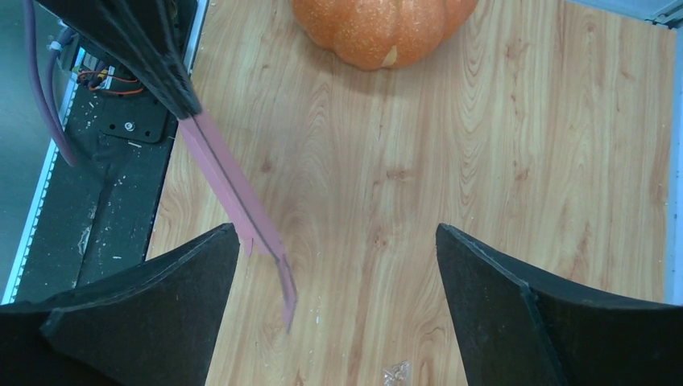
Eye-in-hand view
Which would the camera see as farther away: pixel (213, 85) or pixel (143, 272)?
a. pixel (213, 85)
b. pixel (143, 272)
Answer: a. pixel (213, 85)
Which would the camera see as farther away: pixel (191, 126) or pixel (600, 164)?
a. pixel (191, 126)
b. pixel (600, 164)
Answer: b. pixel (600, 164)
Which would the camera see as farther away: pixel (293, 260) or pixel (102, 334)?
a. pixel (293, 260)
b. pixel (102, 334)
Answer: a. pixel (293, 260)
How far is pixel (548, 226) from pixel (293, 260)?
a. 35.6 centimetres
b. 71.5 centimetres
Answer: a. 35.6 centimetres
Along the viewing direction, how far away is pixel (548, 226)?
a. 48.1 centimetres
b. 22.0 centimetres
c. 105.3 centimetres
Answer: a. 48.1 centimetres
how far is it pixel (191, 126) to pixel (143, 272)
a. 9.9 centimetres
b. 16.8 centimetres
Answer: a. 9.9 centimetres
